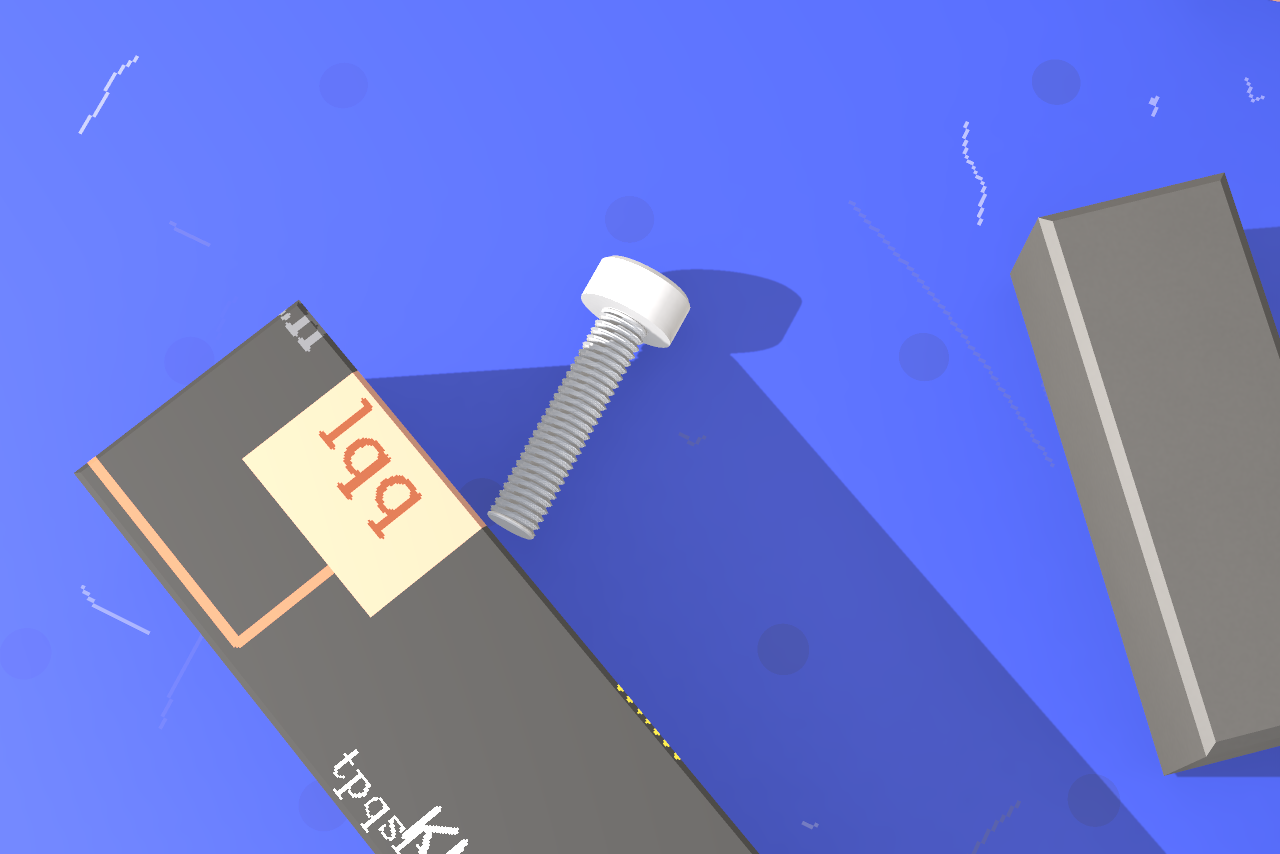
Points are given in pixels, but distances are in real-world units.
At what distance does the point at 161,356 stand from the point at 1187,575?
0.155m

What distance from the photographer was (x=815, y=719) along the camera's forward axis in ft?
1.133

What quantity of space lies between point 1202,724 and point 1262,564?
2.4 cm

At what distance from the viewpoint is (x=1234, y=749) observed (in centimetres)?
31.8

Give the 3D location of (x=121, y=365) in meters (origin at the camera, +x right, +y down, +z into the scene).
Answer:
(-0.079, -0.009, 0.358)

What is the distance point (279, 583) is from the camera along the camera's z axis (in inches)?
12.09

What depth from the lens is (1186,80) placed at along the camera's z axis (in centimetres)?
37.0

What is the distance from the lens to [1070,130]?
368 mm

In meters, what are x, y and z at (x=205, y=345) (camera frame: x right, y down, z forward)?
(-0.066, -0.012, 0.359)

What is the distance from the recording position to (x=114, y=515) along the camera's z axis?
1.014 ft

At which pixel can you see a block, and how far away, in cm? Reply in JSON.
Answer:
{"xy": [1171, 448], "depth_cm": 32.6}

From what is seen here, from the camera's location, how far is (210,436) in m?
0.312

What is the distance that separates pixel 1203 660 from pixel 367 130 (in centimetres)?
15.0

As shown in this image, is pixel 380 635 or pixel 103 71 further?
pixel 103 71

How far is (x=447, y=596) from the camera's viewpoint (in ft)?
1.006

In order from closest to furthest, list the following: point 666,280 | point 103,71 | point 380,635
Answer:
point 380,635 < point 666,280 < point 103,71

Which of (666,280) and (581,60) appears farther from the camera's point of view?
(581,60)

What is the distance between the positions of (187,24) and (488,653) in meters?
0.126
